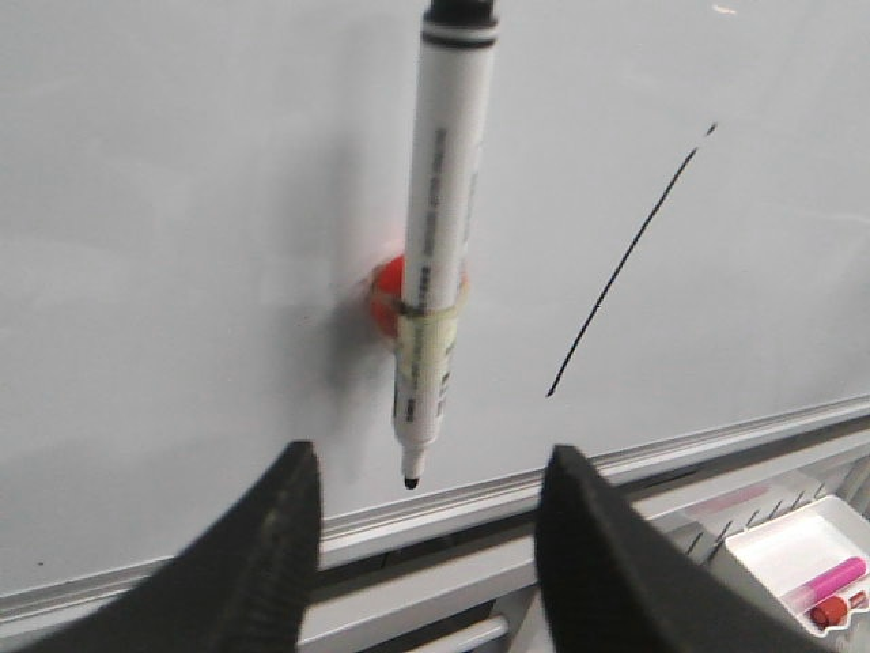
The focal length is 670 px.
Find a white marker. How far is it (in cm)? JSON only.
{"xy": [457, 34], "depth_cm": 12.5}
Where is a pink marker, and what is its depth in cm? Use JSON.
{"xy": [832, 581], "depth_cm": 51.6}
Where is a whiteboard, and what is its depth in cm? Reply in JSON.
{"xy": [207, 155], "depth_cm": 14.0}
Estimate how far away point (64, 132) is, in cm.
12.4
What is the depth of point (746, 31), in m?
0.217
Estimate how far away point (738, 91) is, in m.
0.230
